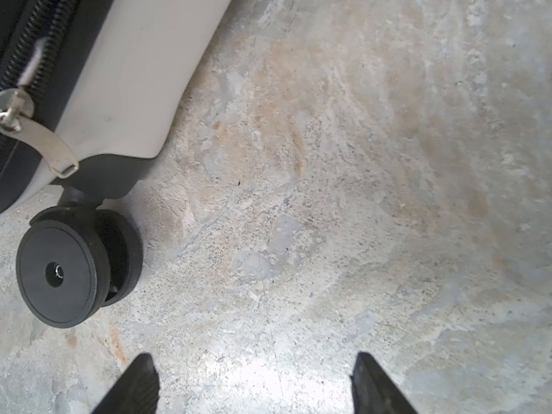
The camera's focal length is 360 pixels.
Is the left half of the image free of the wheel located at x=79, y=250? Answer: No.
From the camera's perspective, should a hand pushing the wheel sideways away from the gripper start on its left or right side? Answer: Right.
